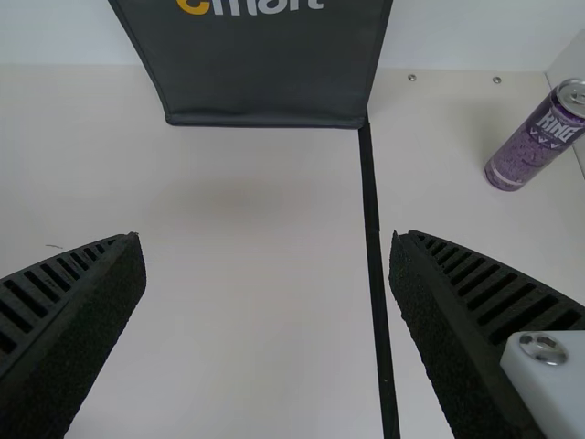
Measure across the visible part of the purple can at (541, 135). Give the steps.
Actual size ≈ 5.5 cm
Edges: (525, 120), (561, 153)
Size in pixels = √((561 - 525)² + (153 - 120)²) = 49 px
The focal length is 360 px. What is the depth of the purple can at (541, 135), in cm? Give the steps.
Distance from the camera = focal length · actual size / size in pixels = 360 · 5.5 / 49 = 40.4 cm
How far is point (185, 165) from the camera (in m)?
0.512
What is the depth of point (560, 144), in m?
0.398
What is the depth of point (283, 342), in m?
0.414
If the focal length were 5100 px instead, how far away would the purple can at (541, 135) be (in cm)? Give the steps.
Distance from the camera = focal length · actual size / size in pixels = 5100 · 5.5 / 49 = 572.4 cm
